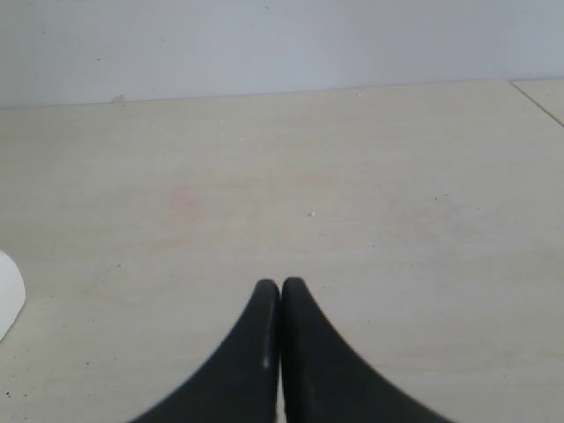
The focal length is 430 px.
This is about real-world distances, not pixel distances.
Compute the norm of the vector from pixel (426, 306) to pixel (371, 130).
Approximately 27.1 cm.
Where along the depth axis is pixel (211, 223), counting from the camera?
Approximately 40.3 cm.
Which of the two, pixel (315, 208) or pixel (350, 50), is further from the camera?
Pixel (350, 50).
